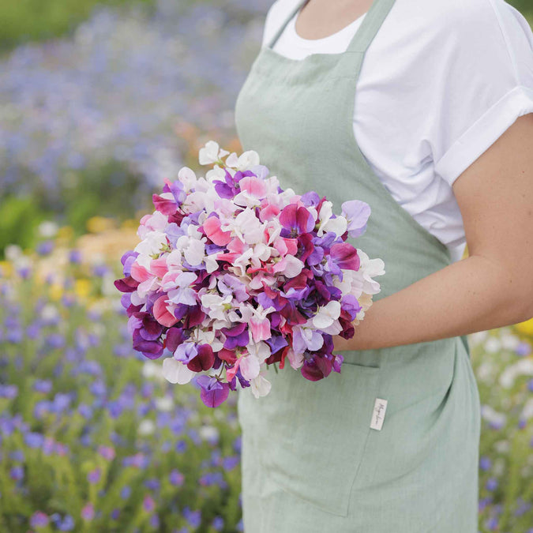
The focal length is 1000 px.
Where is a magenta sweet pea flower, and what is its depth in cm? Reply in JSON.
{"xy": [296, 219], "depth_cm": 94.3}
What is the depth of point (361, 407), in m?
1.134
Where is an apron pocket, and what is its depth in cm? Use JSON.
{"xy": [317, 432], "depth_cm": 115.3}
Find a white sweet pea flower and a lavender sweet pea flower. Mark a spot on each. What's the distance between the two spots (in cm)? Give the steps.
White sweet pea flower: at (370, 272), depth ≈ 96.8 cm
Lavender sweet pea flower: at (356, 216), depth ≈ 98.2 cm
Offset in the image plane ≈ 5.6 cm
Depth offset = 98.2 - 96.8 = 1.4 cm
Straight-line distance = √(offset in the image plane² + depth offset²) = √(5.6² + 1.4²) = 5.8 cm
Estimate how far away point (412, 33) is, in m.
1.023
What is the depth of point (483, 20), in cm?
98.7
